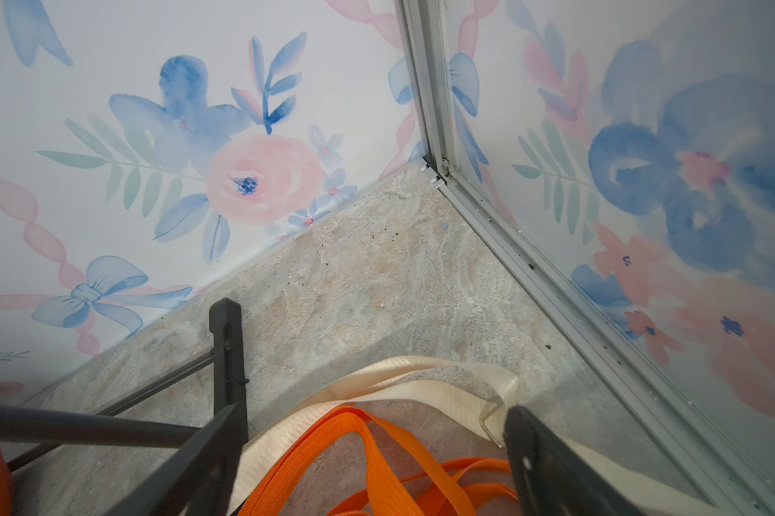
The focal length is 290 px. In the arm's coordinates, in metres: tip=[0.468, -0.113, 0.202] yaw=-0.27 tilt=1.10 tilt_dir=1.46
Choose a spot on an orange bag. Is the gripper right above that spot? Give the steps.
Orange bag: pixel (447, 499)
Spot straight below the gripper: (449, 455)
Offset right in the image ≈ 0.003 m
Offset up in the image ≈ -0.024 m
Image right, in the arm's axes = (cos(yaw), sin(yaw)) = (cos(-0.27), sin(-0.27)) = (0.964, -0.267)
Image up, in the arm's axes = (-sin(yaw), cos(yaw)) = (0.267, 0.964)
Move = offset right × image right + offset up × image up = 0.003 × (0.964, -0.267) + (-0.024) × (0.267, 0.964) = (-0.004, -0.024) m
Target = tip + move = (0.468, -0.113) + (-0.004, -0.024) = (0.464, -0.137) m
Distance to move = √((-0.004)² + (-0.024)²) = 0.024 m
Lined up (within 0.02 m)? 0.024 ≥ 0.02, so no
